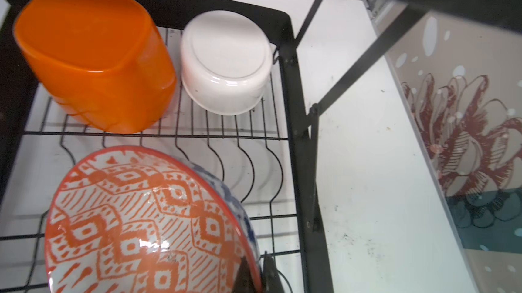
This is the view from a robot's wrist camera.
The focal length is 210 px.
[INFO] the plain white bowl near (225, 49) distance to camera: 8.6 in
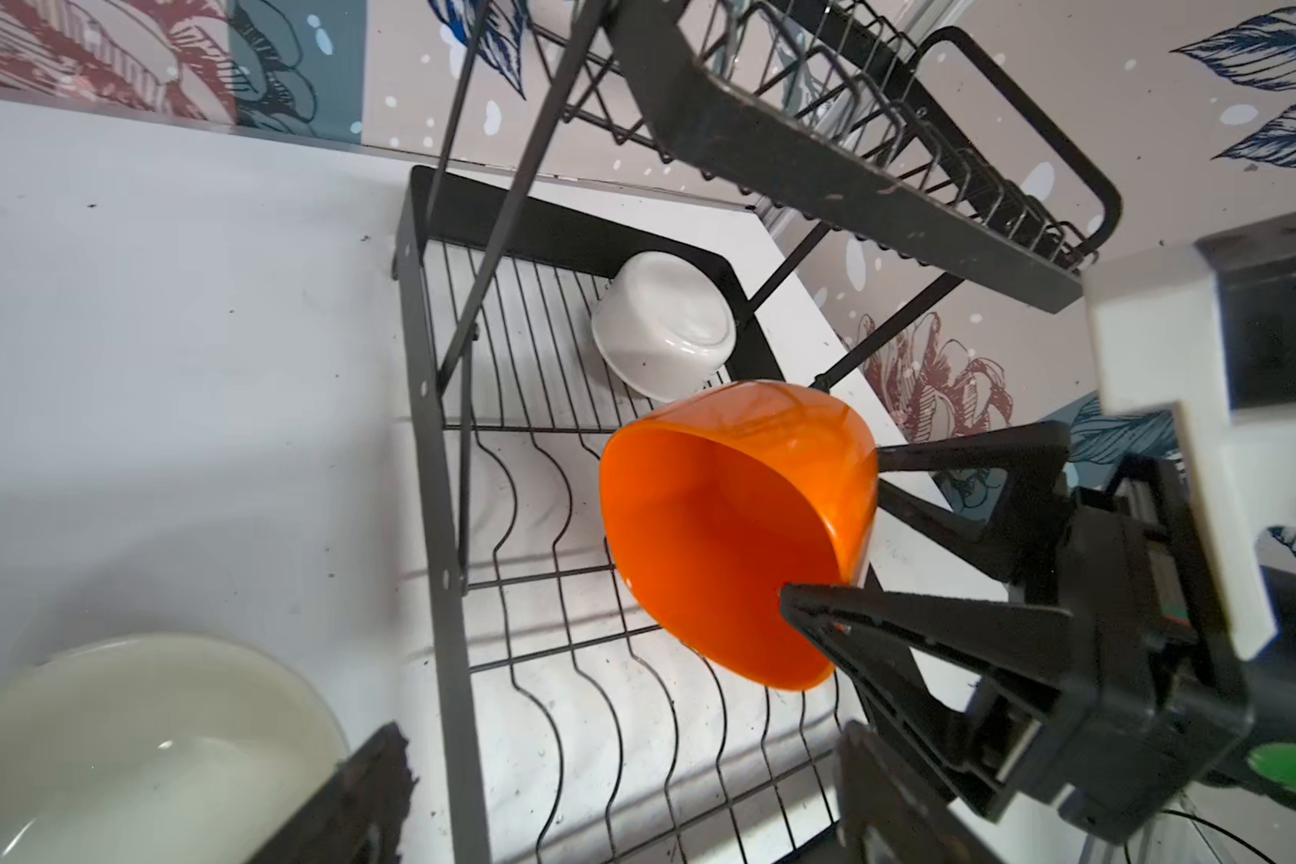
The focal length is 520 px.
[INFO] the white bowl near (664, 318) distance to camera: 14.4 in
